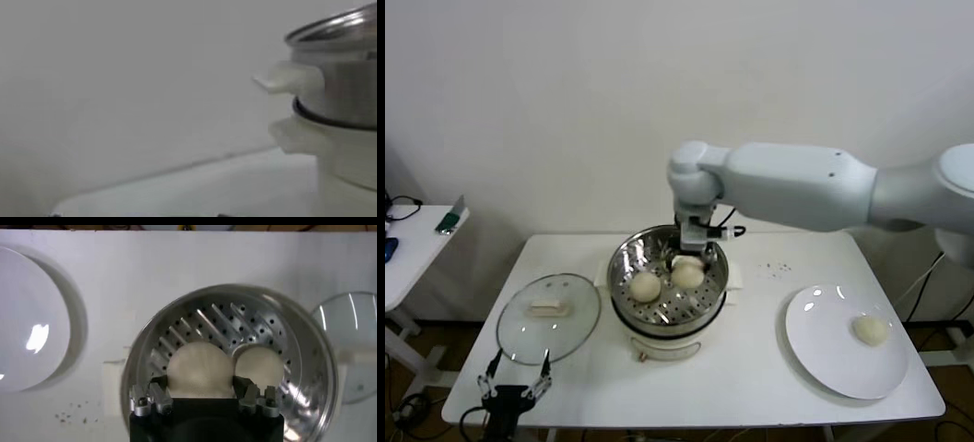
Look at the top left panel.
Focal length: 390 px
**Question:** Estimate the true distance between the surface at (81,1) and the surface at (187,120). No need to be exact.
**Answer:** 29 centimeters

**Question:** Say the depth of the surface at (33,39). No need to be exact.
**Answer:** 68 centimeters

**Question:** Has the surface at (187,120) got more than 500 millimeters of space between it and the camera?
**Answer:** Yes

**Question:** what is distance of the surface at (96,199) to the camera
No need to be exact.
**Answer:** 67 centimeters

